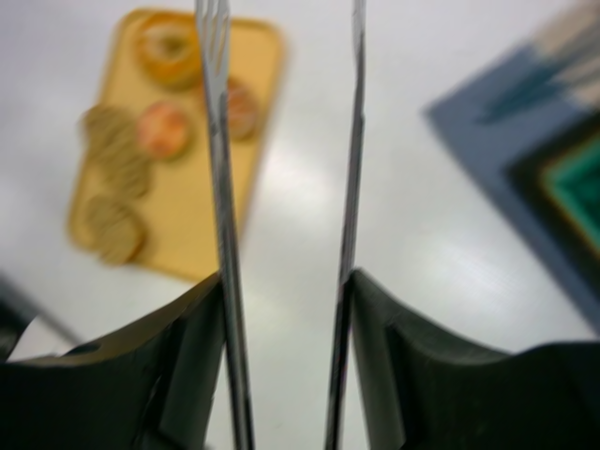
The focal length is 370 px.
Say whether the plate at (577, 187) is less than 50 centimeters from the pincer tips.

Yes

